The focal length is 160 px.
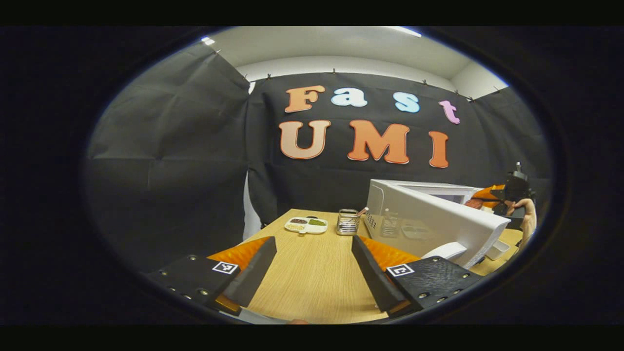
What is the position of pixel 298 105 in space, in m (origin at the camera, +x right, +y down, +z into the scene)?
(-0.092, -0.562, 0.944)

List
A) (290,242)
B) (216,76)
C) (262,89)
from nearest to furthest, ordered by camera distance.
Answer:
(290,242)
(216,76)
(262,89)

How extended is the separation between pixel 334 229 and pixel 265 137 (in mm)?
846

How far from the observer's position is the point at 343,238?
0.509 metres

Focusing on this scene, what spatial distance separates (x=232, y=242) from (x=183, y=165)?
650mm

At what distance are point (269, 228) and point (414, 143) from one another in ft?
3.091

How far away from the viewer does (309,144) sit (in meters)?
0.920

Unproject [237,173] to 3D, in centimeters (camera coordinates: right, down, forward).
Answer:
(-49.9, -3.8, 95.1)

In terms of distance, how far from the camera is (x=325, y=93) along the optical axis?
90.5 centimetres

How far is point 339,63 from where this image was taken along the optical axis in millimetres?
993

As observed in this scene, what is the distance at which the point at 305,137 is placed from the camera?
3.034 feet

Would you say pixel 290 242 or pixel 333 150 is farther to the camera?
pixel 333 150

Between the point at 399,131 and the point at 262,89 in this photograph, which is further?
the point at 262,89

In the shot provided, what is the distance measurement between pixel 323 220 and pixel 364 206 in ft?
1.122

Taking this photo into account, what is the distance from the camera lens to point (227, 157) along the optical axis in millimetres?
867

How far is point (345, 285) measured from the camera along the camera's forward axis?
10.12 inches

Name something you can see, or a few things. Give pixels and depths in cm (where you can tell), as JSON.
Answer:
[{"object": "reddish food", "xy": [474, 203]}, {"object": "wooden table", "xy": [312, 282], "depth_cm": 26.9}]

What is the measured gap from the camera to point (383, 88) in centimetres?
81.1
